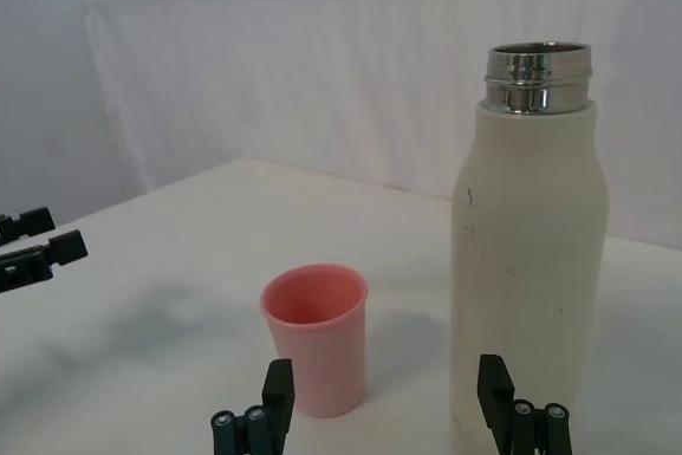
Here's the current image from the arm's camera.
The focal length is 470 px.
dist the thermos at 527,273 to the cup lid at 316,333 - 4.9 inches
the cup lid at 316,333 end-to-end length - 3.9 inches
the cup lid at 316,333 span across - 2.2 inches
